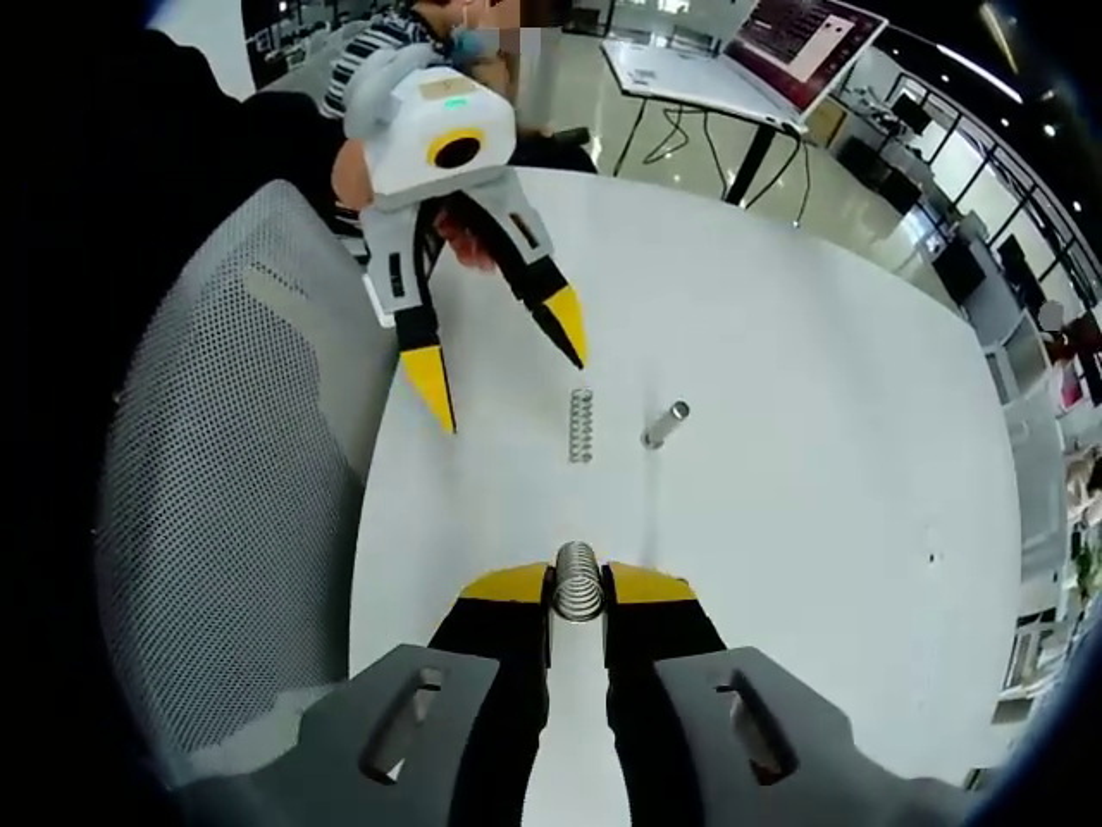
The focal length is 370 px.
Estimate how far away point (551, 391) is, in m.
0.275
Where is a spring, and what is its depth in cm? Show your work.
Pixel: (579, 397)
Edges: (581, 390), (581, 462)
Span in the image = 462 - 390 = 72 px
Real span ≈ 5.5 cm
Depth = focal length × real span / span in the image = 370 × 5.5 / 72 = 28.3 cm
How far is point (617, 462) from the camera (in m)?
0.255
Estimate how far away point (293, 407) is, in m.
0.199
